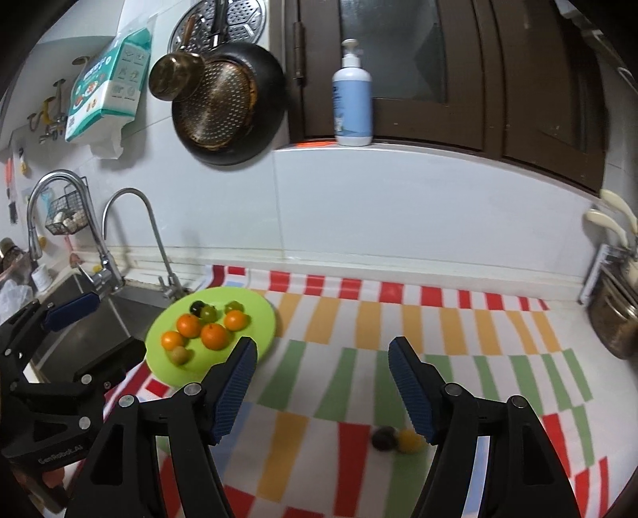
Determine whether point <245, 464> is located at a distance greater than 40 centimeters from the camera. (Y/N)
N
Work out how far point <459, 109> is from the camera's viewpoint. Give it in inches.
12.3 inches
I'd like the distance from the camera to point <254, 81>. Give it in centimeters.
25.9 centimeters
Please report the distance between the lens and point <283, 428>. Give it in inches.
9.1 inches
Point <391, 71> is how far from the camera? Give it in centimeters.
31.1 centimeters
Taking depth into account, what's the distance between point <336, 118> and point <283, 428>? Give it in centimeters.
43.3 centimeters
